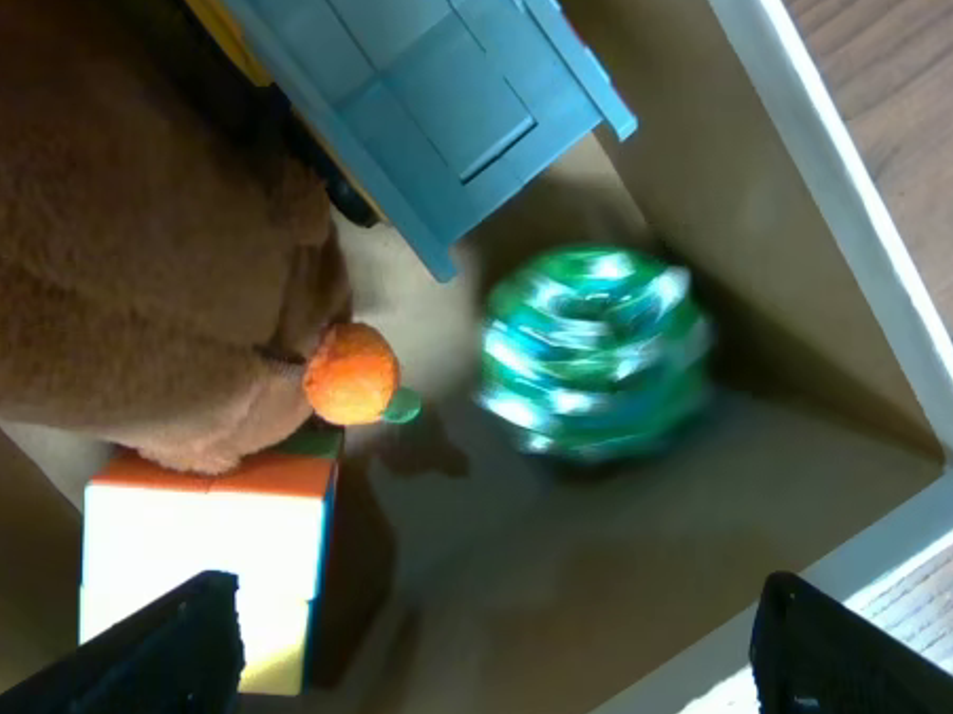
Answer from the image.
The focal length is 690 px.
Q: Towing the green round toy located at (596,336) and the brown plush located at (66,260) away from the lens together, is the brown plush located at (66,260) the trailing one?
A: yes
Q: If I exchange the positions of the green round toy located at (596,336) and the brown plush located at (66,260), which way does the green round toy located at (596,336) travel in this photo, right or left?
A: left
Q: From the middle of the image, which direction, right or left, should a sideways sweep go so that it reaches the border having never met the brown plush located at (66,260)?
A: right
Q: Suppose the brown plush located at (66,260) and the green round toy located at (596,336) traded spots. Would the brown plush located at (66,260) then be farther from the camera than the green round toy located at (596,336)?
A: yes
